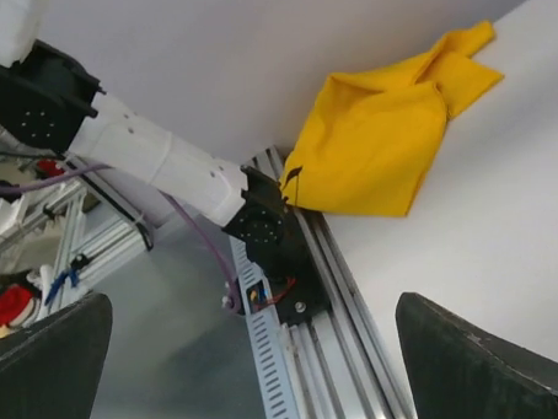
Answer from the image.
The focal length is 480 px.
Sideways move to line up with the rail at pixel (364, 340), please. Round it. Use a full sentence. The side-to-side move that centers the gripper on the rail at pixel (364, 340) is 12 centimeters to the right.
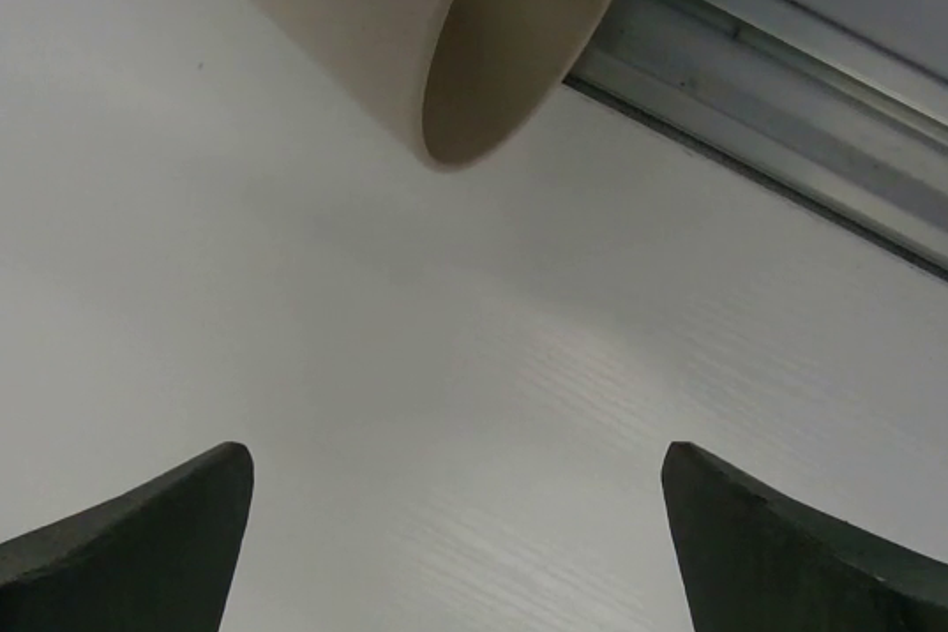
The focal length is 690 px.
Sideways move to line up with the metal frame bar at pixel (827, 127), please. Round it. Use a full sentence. The side-to-side move that centers the gripper on the metal frame bar at pixel (827, 127) is 10 centimeters to the right.
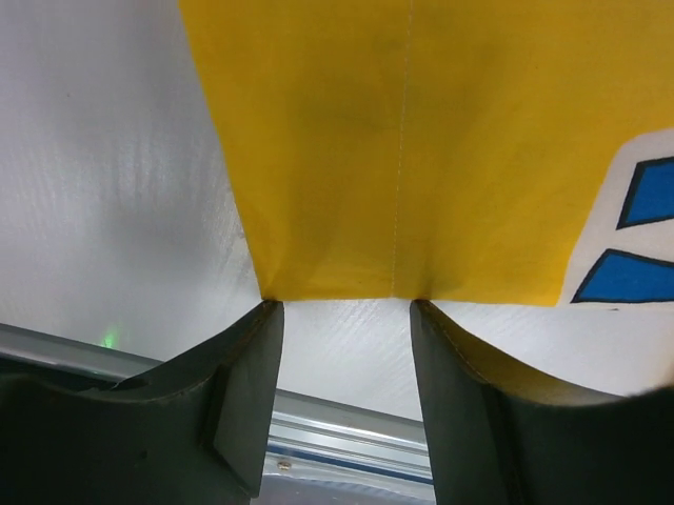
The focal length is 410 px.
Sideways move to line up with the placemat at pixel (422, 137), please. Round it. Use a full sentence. The side-to-side move that centers the gripper on the placemat at pixel (422, 137) is 2 centimeters to the right.
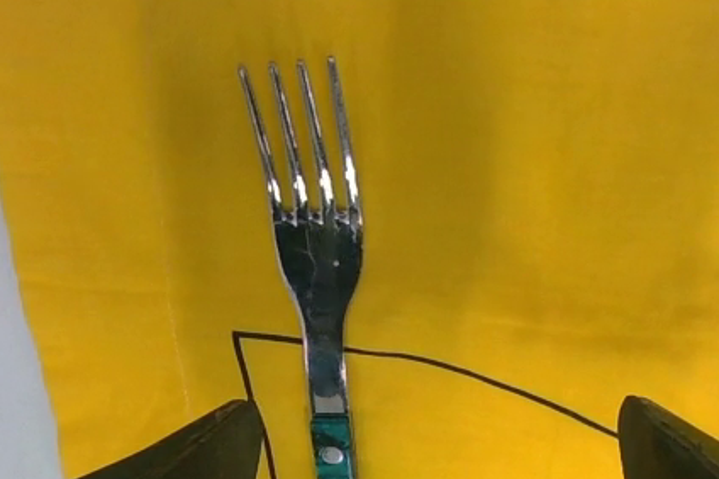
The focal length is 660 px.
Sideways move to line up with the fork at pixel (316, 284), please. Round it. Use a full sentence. The side-to-side move that centers the gripper on the fork at pixel (316, 284) is 3 centimeters to the left.
